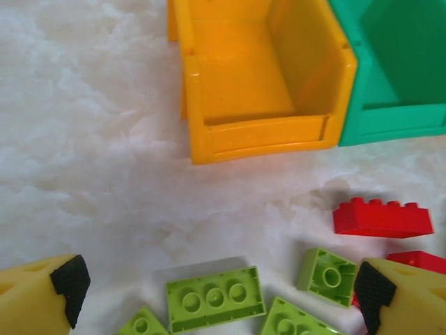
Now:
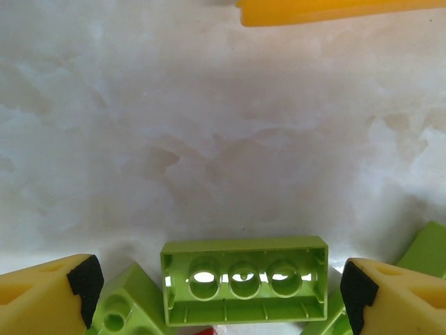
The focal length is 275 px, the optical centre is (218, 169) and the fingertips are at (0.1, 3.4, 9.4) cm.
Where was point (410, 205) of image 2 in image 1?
[297, 244]
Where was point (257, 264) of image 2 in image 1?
[220, 284]
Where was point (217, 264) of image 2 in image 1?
[198, 289]
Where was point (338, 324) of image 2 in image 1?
[273, 317]
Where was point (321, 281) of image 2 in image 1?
[257, 289]
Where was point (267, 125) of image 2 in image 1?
[215, 211]
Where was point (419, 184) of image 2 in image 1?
[298, 232]
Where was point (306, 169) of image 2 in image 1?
[239, 231]
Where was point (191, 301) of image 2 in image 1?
[185, 320]
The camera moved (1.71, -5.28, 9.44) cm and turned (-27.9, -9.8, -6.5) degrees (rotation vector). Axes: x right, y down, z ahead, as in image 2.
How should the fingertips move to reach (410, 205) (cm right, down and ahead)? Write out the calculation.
Same point in image 1: (297, 244)
Lens distortion: small
Corrected for the turn = (297, 244) rotated by (27.9, 9.8, 6.5) degrees = (348, 119)
Parallax in y = 119 − 205 = -86 px
Pixels from centre = 119 − 169 = -50 px
Depth = (focal length × move down − pixels from centre × move ahead) / parallax = (275 × (-5.28) − (-50) × 9.44) / (-86) = (-1452 − (-472)) / (-86) = -980 / (-86) = 11.4 cm
Right of the camera = (x − centre x) × depth / focal length = (410 − 218) × 11.4 / 275 = 8.0 cm
Down from the camera = (y − centre y) × depth / focal length = (205 − 169) × 11.4 / 275 = 1.5 cm
From the fingertips = (right, down, depth) − fingertips = (8.0, 1.5, 11.4) − (0.1, 3.4, 9.4) = (7.9, -1.9, 2.0) cm
Between the fingers? no
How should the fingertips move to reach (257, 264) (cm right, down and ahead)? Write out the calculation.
Same point in image 1: (220, 284)
Lens distortion: small
Corrected for the turn = (220, 284) rotated by (27.9, 9.8, 6.5) degrees = (262, 147)
Parallax in y = 147 − 264 = -117 px
Pixels from centre = 147 − 169 = -22 px
Depth = (focal length × move down − pixels from centre × move ahead) / parallax = (275 × (-5.28) − (-22) × 9.44) / (-117) = (-1452 − (-207.68)) / (-117) = -1244.32 / (-117) = 10.6 cm
Right of the camera = (x − centre x) × depth / focal length = (257 − 218) × 10.6 / 275 = 1.5 cm
Down from the camera = (y − centre y) × depth / focal length = (264 − 169) × 10.6 / 275 = 3.7 cm
From the fingertips = (right, down, depth) − fingertips = (1.5, 3.7, 10.6) − (0.1, 3.4, 9.4) = (1.4, 0.3, 1.2) cm
Between the fingers? maybe
